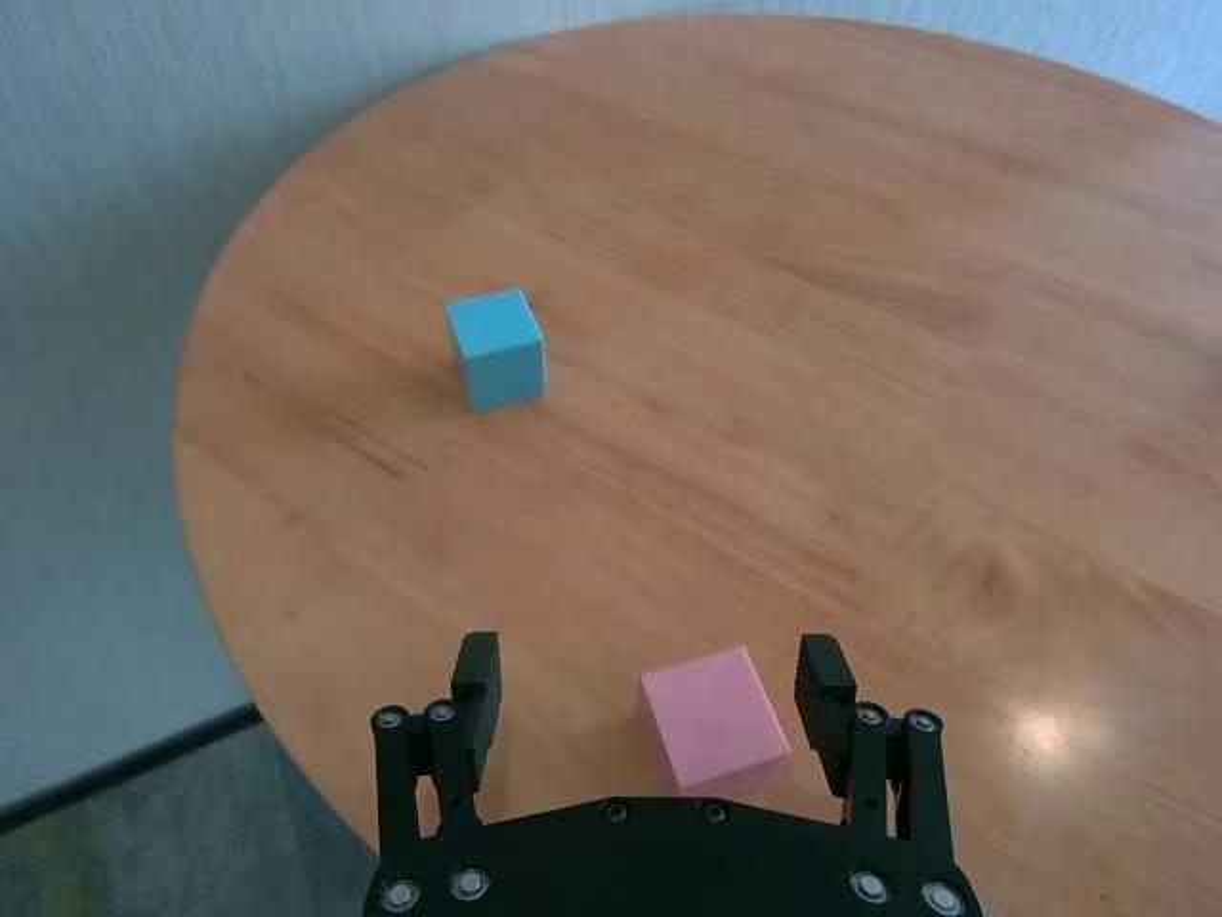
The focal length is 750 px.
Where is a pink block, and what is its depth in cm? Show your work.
Position in the image: (707, 707)
Opposite edges: (663, 748), (768, 700)
Span in the image = √((768 − 663)² + (748 − 700)²) = 115 px
Physical span ≈ 2.9 cm
Depth = focal length × physical span ÷ span in the image = 750 × 2.9 ÷ 115 = 18.9 cm
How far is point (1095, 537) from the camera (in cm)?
26.3
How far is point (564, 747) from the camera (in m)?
0.213
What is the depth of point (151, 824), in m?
0.889
